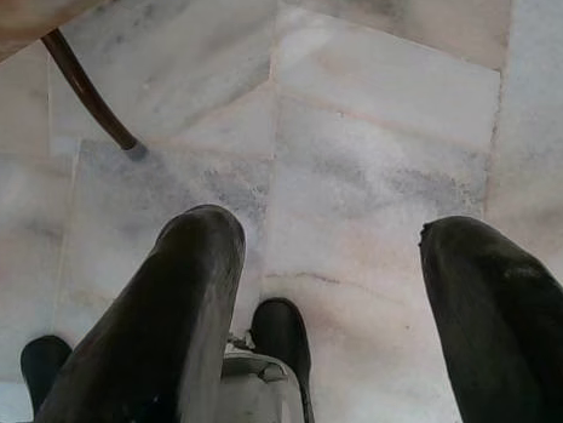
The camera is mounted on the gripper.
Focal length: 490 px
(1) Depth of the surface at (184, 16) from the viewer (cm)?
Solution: About 67.5 cm from the camera.
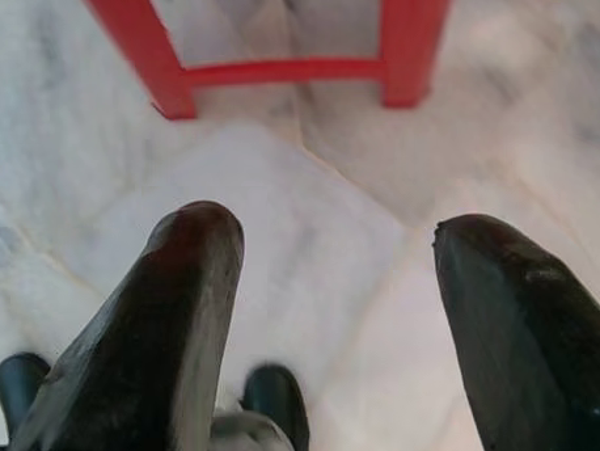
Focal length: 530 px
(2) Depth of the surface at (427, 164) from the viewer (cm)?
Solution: About 63.8 cm from the camera.
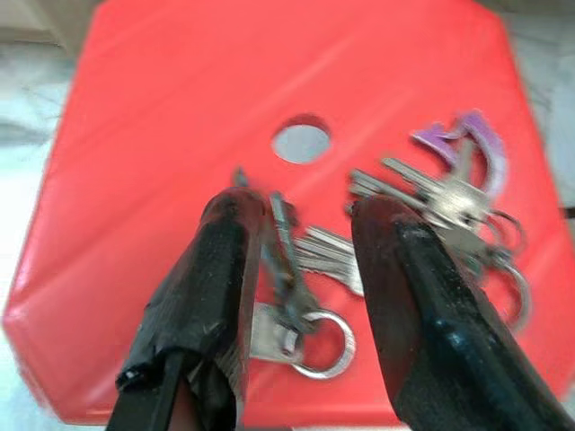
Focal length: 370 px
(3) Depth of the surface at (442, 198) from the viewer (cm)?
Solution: About 15.8 cm from the camera.
